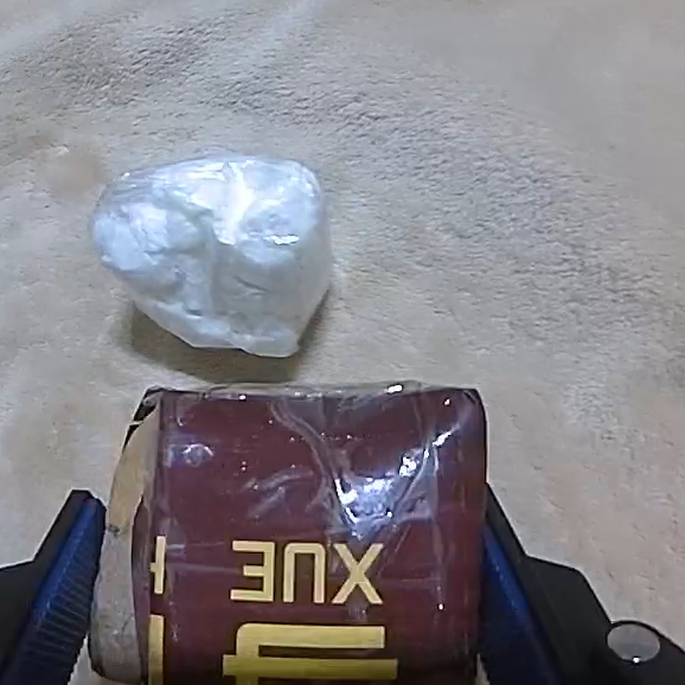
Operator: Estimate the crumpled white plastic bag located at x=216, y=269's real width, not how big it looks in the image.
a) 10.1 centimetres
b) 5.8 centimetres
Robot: b)
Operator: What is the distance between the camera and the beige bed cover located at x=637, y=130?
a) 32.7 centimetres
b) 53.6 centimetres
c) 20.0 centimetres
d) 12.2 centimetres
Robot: c)
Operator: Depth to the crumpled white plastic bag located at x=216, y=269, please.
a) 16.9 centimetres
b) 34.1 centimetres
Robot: a)
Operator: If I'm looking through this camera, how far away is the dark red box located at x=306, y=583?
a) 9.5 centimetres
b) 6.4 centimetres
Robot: a)
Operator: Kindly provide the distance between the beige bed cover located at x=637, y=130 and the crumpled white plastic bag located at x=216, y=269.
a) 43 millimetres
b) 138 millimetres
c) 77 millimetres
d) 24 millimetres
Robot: b)
